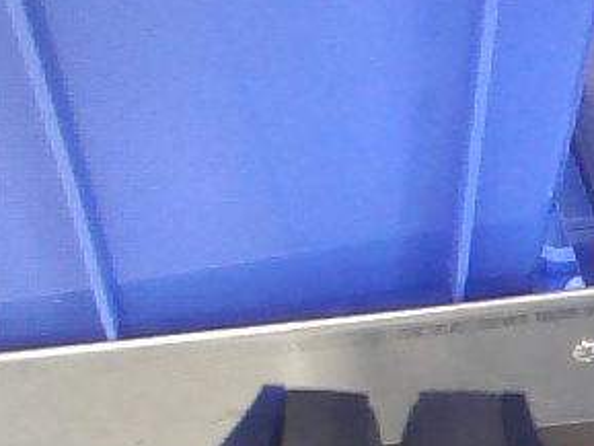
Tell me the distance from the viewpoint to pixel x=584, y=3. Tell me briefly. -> About 24.8 centimetres.
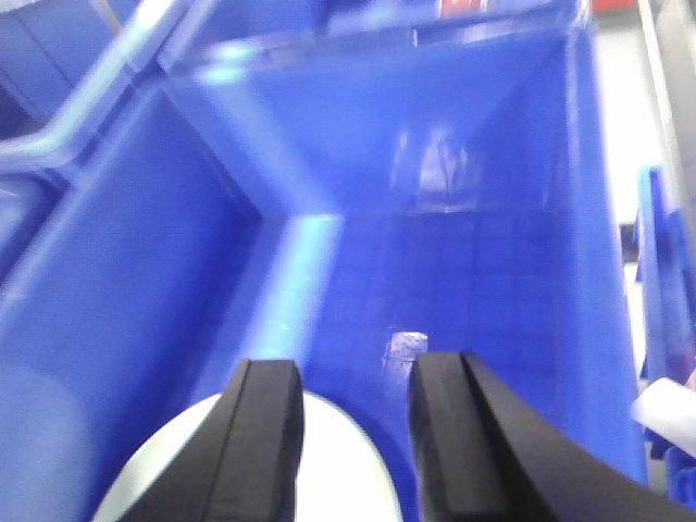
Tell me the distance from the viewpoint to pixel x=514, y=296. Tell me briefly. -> About 44.0 centimetres.
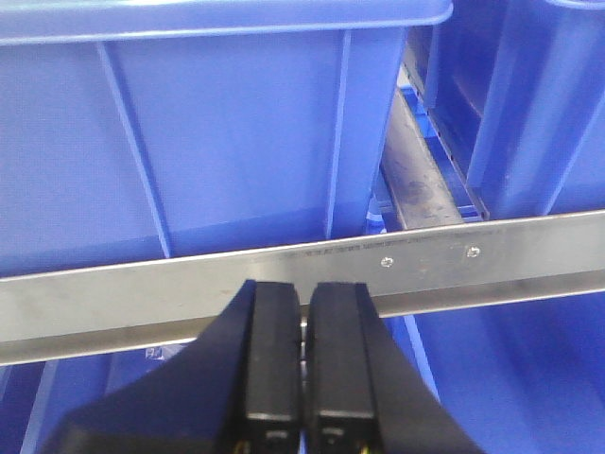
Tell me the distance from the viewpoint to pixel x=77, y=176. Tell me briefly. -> About 25.1 centimetres.
